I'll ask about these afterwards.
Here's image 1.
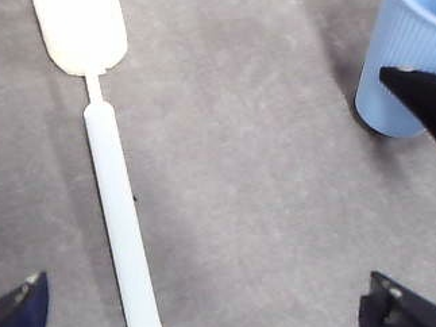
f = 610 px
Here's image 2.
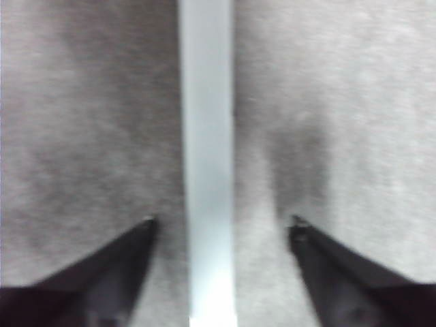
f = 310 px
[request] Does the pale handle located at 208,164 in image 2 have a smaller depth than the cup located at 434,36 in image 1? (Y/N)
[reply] Y.
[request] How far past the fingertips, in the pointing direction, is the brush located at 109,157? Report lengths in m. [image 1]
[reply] Approx. 0.250 metres.
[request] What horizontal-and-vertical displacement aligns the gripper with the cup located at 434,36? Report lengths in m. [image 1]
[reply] Right by 0.132 metres, up by 0.019 metres.
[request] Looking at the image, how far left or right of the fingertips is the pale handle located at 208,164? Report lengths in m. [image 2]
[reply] Left by 0.007 metres.
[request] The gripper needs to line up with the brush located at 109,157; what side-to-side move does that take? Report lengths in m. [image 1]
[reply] Left by 0.061 metres.
